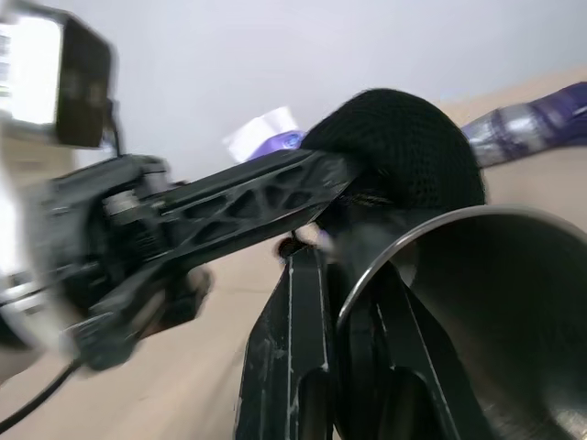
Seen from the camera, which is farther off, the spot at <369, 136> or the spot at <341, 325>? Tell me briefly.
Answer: The spot at <369, 136>.
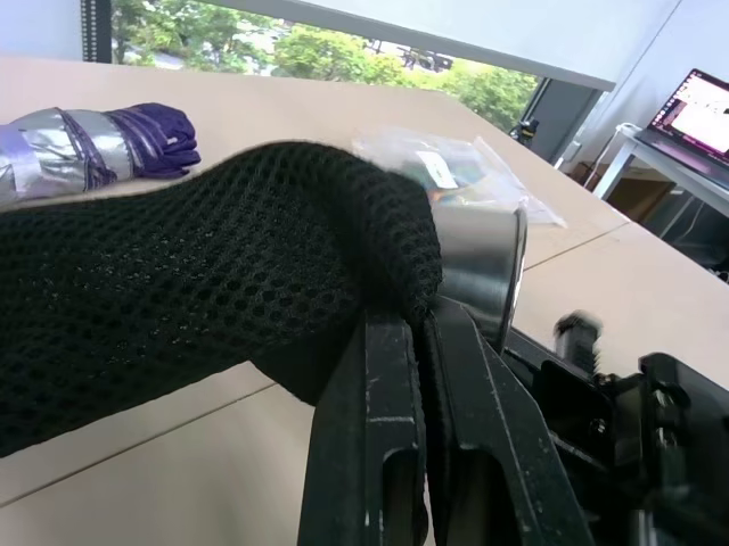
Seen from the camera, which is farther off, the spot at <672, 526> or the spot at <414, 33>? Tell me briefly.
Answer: The spot at <414, 33>.
